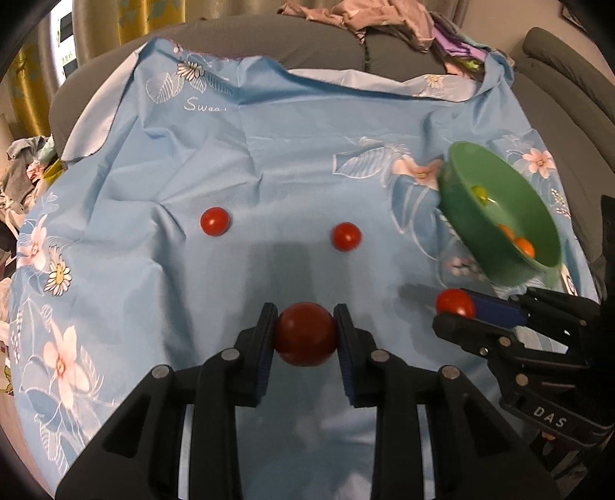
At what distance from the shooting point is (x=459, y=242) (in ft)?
0.661

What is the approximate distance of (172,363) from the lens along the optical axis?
127mm

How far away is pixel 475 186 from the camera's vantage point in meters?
0.272

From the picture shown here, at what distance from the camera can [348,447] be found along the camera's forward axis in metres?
0.125

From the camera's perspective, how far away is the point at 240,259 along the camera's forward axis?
207 millimetres

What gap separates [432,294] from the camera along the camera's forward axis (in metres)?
0.203

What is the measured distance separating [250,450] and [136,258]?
176mm

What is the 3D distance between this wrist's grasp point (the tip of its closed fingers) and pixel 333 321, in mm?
27

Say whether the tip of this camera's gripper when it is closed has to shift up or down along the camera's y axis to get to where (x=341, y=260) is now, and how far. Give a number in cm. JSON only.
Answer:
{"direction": "up", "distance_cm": 2.7}

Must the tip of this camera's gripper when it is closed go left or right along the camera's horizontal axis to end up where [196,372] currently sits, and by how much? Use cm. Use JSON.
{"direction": "left", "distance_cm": 4.1}

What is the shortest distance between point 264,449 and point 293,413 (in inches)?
1.47

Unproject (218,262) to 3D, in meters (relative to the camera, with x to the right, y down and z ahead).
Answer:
(-0.082, 0.010, 0.203)

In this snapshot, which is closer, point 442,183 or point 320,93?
point 442,183

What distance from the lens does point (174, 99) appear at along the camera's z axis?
1.037ft

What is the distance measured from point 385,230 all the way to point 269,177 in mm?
134

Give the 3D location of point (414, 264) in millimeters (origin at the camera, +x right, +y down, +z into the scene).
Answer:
(107, 13, 220)

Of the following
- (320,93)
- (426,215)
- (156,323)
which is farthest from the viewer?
(320,93)

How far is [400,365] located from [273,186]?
0.681 feet

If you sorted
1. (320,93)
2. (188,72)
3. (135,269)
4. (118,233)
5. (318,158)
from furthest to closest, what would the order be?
1. (320,93)
2. (188,72)
3. (318,158)
4. (118,233)
5. (135,269)

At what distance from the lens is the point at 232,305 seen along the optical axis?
184 mm

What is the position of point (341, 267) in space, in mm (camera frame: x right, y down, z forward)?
(30, 14, 213)

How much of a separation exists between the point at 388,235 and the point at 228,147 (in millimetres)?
210

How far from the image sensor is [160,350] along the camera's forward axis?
0.128 meters

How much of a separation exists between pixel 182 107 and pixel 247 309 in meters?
0.394

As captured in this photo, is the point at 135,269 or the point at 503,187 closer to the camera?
the point at 135,269

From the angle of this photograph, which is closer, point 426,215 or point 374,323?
point 374,323

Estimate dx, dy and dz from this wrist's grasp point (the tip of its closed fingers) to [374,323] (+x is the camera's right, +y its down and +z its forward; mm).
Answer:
(56, 26, 56)
